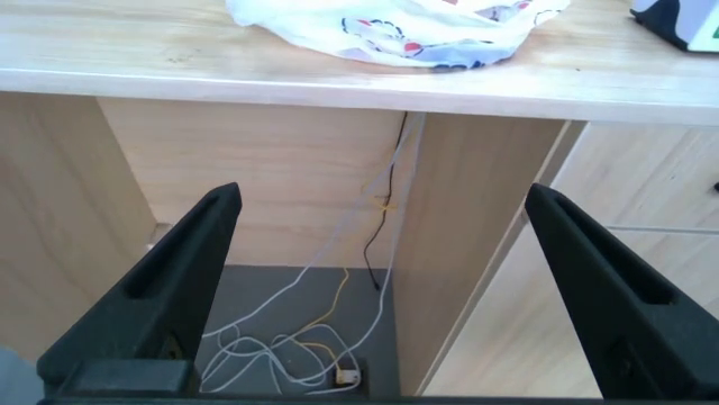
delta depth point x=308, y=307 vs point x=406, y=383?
about 0.184 meters
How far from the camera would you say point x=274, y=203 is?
about 1.026 meters
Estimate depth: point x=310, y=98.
about 0.282 meters
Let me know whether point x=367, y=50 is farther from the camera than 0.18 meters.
yes
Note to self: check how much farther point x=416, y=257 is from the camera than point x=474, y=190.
about 0.348 meters
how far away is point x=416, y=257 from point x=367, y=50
about 0.639 meters
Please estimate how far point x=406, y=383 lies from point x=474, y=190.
about 0.647 meters
